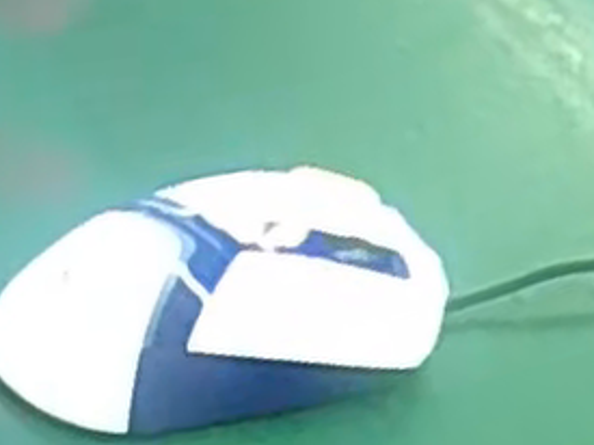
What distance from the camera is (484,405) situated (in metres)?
0.430

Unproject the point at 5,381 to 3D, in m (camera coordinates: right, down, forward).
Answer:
(-0.079, 0.043, 0.416)

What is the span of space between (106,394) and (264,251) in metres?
0.057

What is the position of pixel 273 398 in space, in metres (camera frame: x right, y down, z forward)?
(-0.006, 0.047, 0.411)

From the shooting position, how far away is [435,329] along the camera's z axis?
1.424 feet

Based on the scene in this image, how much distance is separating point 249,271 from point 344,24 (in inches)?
8.03

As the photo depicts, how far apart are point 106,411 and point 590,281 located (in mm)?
150

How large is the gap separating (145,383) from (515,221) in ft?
0.460

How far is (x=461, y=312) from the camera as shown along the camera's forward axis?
452mm

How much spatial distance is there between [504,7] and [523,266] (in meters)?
0.141

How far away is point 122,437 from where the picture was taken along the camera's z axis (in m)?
0.408

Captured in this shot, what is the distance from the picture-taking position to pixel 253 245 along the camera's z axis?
41.5 cm

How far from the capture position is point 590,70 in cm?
55.2

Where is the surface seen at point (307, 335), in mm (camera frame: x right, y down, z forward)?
(3, 30, 408)

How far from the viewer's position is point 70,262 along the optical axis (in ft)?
1.369

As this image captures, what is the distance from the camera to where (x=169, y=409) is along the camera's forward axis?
0.408 meters

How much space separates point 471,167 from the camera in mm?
514
